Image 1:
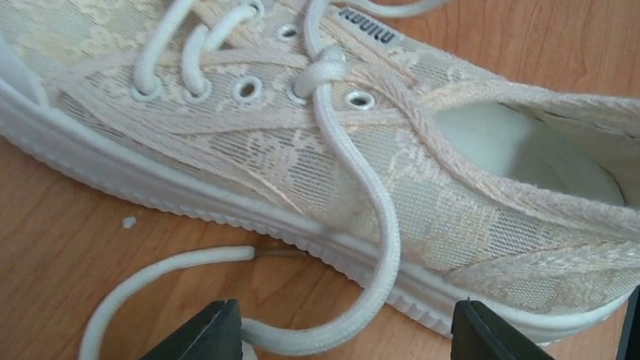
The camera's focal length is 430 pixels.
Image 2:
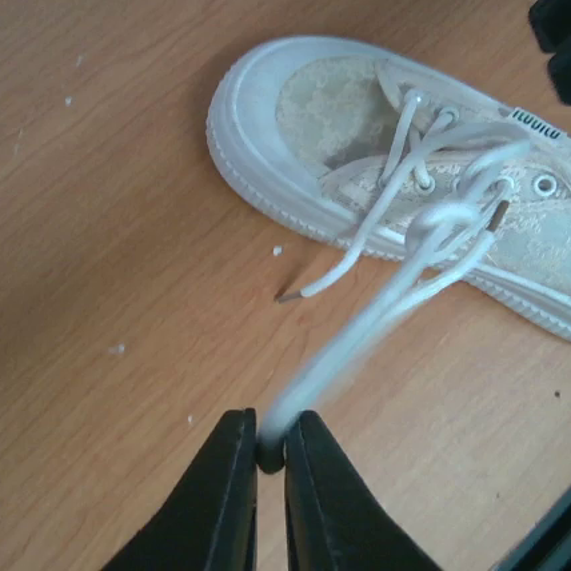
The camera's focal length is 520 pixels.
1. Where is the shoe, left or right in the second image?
right
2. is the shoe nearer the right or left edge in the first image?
left
